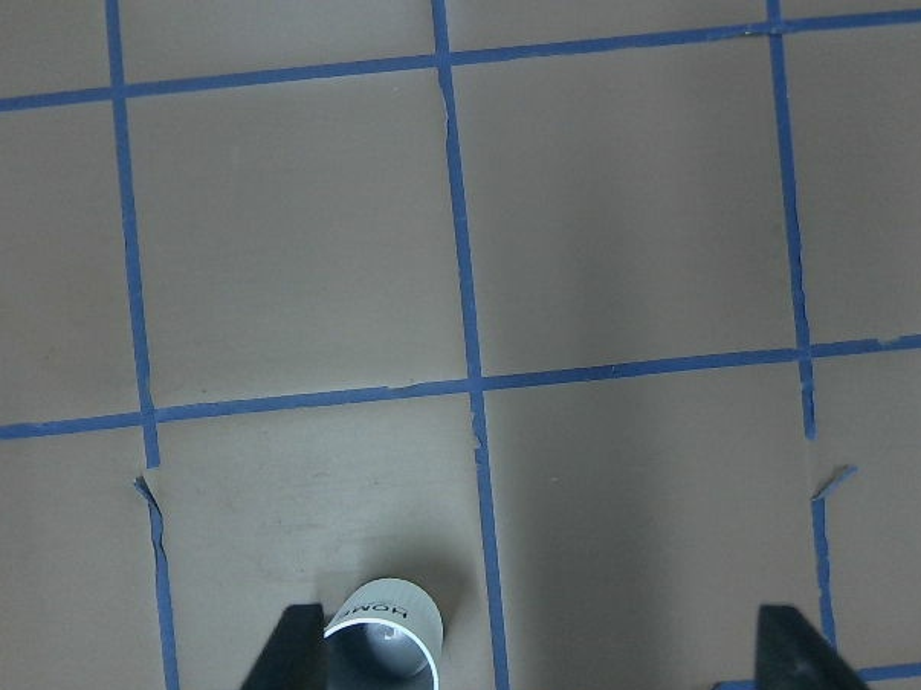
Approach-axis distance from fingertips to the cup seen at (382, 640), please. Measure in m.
about 0.334 m
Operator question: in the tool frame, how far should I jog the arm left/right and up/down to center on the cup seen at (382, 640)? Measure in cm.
left 8.6 cm, down 17.8 cm
